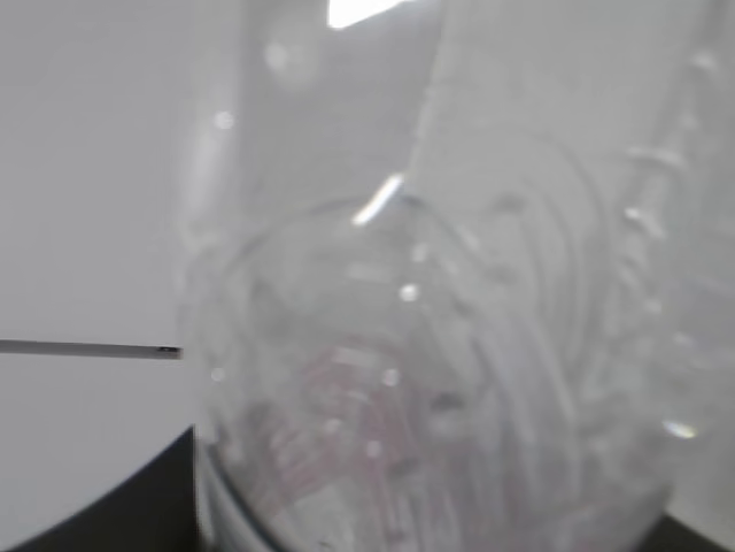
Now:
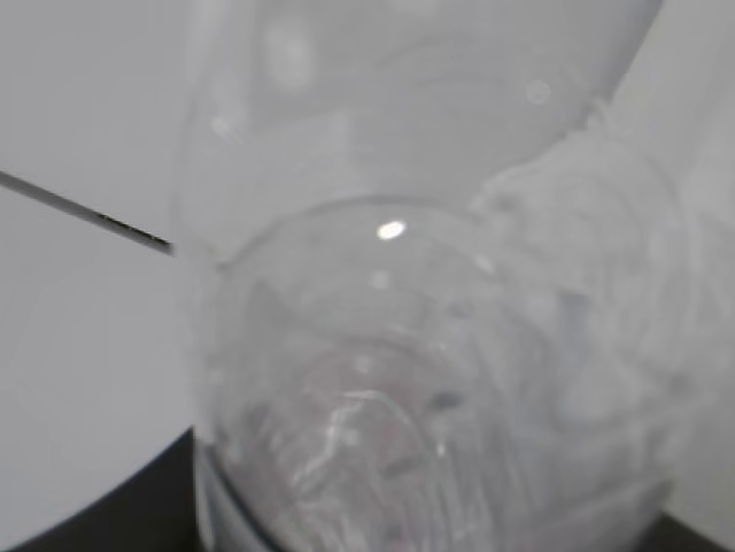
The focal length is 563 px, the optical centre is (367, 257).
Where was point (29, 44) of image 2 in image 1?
[43, 219]
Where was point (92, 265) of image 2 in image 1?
[165, 393]
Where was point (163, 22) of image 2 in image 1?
[148, 153]
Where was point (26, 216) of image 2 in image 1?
[93, 371]
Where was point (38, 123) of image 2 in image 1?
[74, 284]
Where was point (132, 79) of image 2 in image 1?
[140, 213]
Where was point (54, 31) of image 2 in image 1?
[60, 199]
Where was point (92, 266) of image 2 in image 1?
[165, 394]
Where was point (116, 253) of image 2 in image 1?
[182, 374]
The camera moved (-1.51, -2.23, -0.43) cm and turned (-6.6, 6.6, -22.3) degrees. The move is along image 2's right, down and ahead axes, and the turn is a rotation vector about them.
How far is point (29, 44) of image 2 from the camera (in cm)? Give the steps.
In image 1: (43, 219)
Lens distortion: small
With the camera's turn undone = (43, 219) rotated by (6.6, -6.6, 22.3) degrees = (-2, 2)
Parallax in y = 2 - 44 = -42 px
Pixels from centre = 2 - 257 = -255 px
Depth = (focal length * move down - pixels from centre * move ahead) / parallax = (563 * (-2.23) - (-255) * (-0.43)) / (-42) = (-1255.49 - 109.65) / (-42) = -1365.14 / (-42) = 32.5 cm
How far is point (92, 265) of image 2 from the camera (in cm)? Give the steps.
In image 1: (165, 393)
Lens distortion: small
With the camera's turn undone = (165, 393) rotated by (6.6, -6.6, 22.3) degrees = (67, 231)
Parallax in y = 231 - 265 = -34 px
Pixels from centre = 231 - 257 = -26 px
Depth = (focal length * move down - pixels from centre * move ahead) / parallax = (563 * (-2.23) - (-26) * (-0.43)) / (-34) = (-1255.49 - 11.18) / (-34) = -1266.67 / (-34) = 37.3 cm
